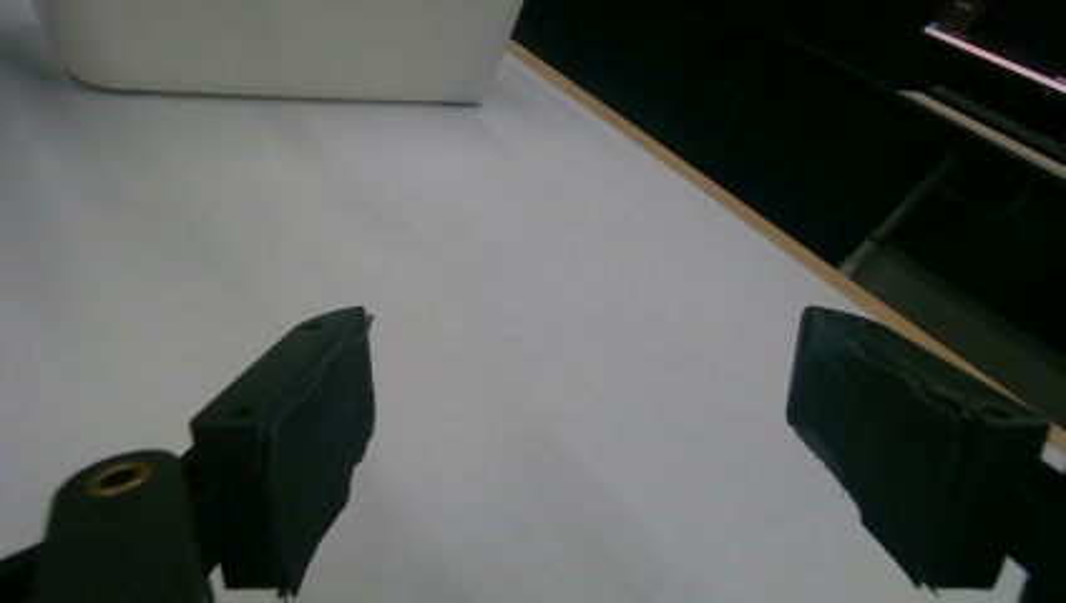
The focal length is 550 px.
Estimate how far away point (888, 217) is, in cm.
147.7
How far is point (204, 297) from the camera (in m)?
0.201
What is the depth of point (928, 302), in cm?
149.5
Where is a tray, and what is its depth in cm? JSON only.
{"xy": [277, 48], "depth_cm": 30.3}
